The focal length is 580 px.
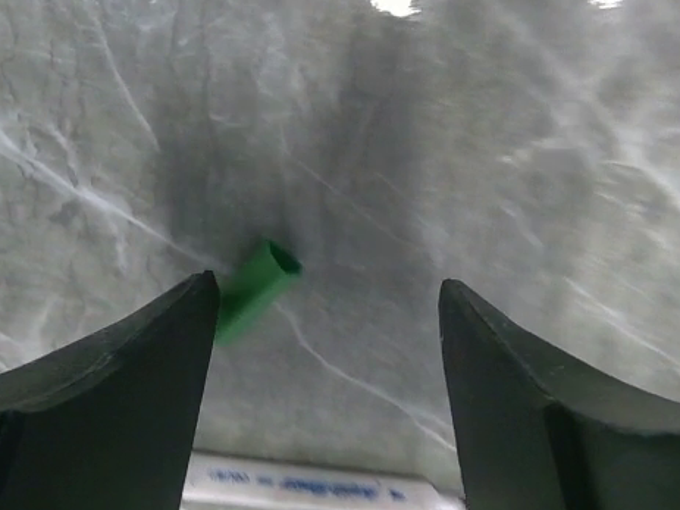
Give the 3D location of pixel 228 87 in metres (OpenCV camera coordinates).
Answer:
(-0.026, -0.040, 0.134)

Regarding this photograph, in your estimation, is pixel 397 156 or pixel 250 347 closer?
pixel 397 156

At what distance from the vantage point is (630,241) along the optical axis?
164 millimetres

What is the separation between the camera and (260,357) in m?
0.172

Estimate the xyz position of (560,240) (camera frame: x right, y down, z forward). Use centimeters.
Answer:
(6.3, -0.4, 16.2)

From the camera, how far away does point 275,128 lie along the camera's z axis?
139 mm

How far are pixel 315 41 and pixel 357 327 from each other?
0.081 m

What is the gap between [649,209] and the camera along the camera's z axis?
159mm

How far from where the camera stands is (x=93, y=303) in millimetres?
159

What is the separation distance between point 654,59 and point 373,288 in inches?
3.70

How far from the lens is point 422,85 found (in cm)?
13.7

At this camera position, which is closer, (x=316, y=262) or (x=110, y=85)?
(x=110, y=85)

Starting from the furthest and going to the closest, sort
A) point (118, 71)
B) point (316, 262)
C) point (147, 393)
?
point (316, 262)
point (118, 71)
point (147, 393)

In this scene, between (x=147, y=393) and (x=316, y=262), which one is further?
(x=316, y=262)

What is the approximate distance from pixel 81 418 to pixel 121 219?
7.9 centimetres

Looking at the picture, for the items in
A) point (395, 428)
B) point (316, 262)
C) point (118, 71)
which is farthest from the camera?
point (395, 428)

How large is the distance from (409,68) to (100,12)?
71 mm

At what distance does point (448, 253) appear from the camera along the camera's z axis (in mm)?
160

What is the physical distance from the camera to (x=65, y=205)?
0.474 feet

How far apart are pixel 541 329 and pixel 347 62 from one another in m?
0.101

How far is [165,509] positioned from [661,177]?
0.147 metres

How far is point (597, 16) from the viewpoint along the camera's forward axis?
0.133 meters

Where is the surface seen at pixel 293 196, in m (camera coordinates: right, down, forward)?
(-0.012, -0.015, 0.148)
